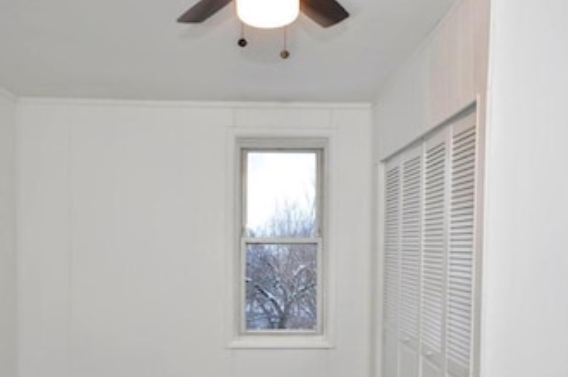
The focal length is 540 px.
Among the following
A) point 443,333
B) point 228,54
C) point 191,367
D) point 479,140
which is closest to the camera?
point 479,140

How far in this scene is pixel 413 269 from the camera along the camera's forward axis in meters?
3.08

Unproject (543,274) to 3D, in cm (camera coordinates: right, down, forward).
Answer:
(98, 33, 206)

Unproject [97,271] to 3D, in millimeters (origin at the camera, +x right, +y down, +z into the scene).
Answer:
(-1365, 611, 3902)

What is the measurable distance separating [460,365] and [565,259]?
65 centimetres

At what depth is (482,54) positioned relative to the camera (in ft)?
7.16

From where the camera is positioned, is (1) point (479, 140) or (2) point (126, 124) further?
(2) point (126, 124)

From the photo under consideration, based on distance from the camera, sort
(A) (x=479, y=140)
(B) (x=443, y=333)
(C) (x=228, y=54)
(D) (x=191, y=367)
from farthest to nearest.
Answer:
(D) (x=191, y=367), (C) (x=228, y=54), (B) (x=443, y=333), (A) (x=479, y=140)

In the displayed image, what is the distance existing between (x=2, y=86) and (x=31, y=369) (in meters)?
1.98

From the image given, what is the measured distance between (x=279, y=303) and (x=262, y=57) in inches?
72.9

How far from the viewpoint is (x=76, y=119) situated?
401cm

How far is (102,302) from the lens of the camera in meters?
3.88

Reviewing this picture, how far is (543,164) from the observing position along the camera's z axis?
2102 mm

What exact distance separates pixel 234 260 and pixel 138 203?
816 mm

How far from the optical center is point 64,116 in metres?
4.00

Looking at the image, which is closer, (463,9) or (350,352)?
(463,9)

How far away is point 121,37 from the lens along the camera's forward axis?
2.86 m

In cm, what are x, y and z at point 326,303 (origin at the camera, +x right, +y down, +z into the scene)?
(32, 88, 404)

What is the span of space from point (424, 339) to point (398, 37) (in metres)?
1.57

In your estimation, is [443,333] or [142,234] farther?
[142,234]

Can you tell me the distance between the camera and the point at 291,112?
4.12 m

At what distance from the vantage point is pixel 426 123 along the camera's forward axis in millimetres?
2845

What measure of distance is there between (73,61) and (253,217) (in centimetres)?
164
